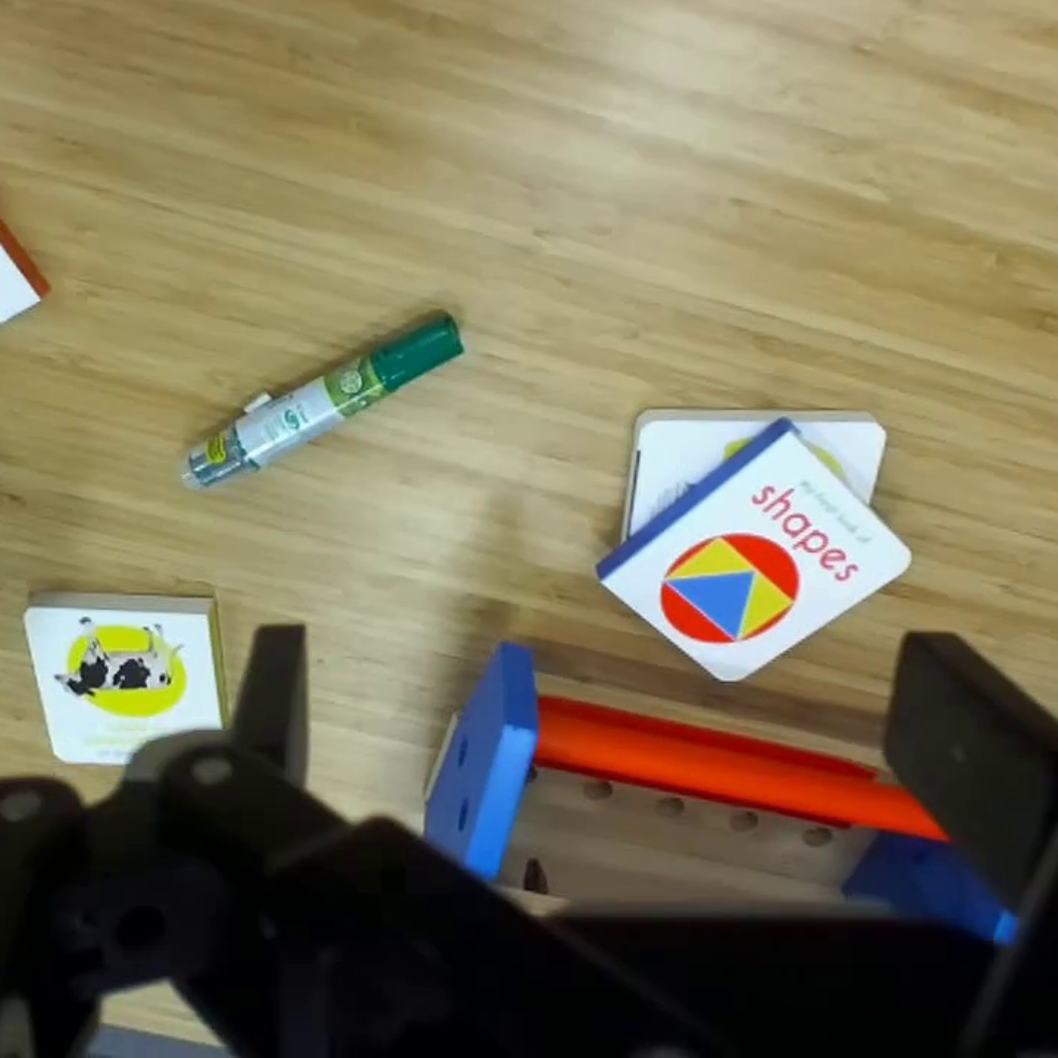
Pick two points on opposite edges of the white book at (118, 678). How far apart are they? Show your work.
Physical span ≈ 9.6 cm
Opposite edges: (37, 678), (222, 678)
Apparent span = 222 − 37 = 185 px
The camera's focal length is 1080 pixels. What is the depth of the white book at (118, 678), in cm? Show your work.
Depth = focal length × physical span ÷ apparent span = 1080 × 9.6 ÷ 185 = 56.0 cm
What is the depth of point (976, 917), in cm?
51.2
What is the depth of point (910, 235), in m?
0.418
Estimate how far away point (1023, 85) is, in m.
0.389
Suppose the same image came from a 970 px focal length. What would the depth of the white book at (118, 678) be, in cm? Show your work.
Depth = focal length × physical span ÷ apparent span = 970 × 9.6 ÷ 185 = 50.3 cm
